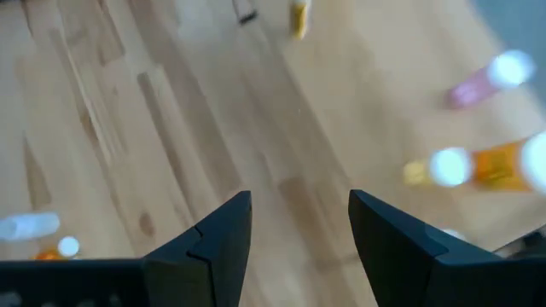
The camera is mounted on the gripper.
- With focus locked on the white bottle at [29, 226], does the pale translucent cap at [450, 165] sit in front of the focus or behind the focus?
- In front of the focus.
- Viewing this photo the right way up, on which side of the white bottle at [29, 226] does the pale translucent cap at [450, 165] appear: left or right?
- Right.
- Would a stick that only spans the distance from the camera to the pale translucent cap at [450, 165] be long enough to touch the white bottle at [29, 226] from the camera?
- No.
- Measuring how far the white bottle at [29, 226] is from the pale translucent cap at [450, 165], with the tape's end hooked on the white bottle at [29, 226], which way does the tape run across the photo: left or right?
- Right.
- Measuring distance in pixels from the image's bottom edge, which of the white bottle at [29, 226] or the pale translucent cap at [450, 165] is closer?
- The white bottle.
